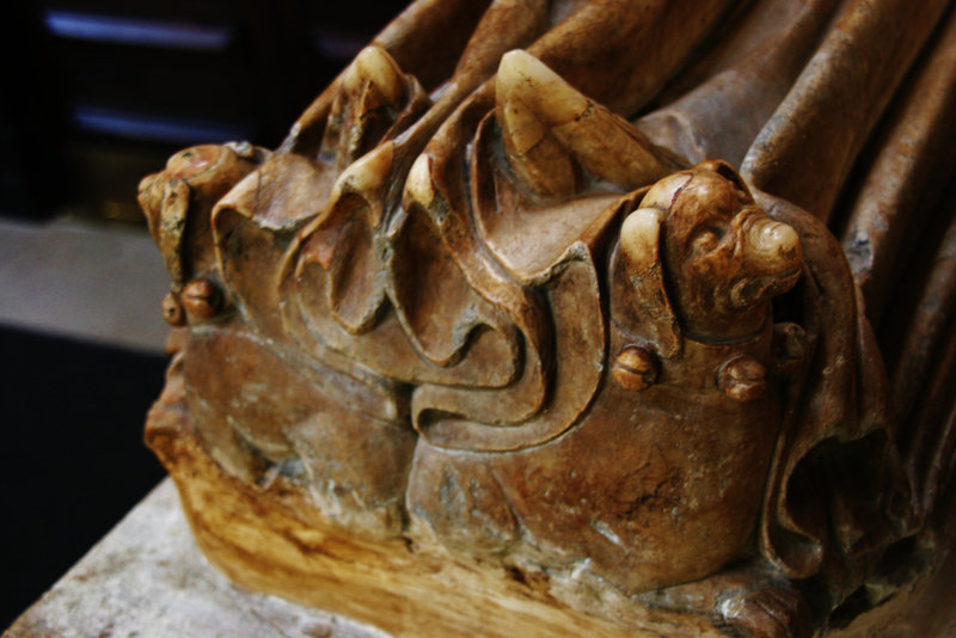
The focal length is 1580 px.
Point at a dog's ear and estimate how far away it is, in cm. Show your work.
Pixel: (649, 277)
Endpoints: (636, 210), (666, 356)
Size in pixels = sqrt((666 - 636)^2 + (356 - 210)^2) = 149 px
Actual size ≈ 9.2 cm
Depth = focal length * actual size / size in pixels = 1580 * 9.2 / 149 = 97.6 cm
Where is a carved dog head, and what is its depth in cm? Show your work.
Pixel: (710, 252)
Endpoints: (650, 190), (767, 310)
Size in pixels = sqrt((767 - 650)^2 + (310 - 190)^2) = 168 px
Actual size ≈ 10.3 cm
Depth = focal length * actual size / size in pixels = 1580 * 10.3 / 168 = 96.9 cm
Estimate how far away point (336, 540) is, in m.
1.255
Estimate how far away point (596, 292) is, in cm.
100.7
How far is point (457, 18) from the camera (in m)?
1.323
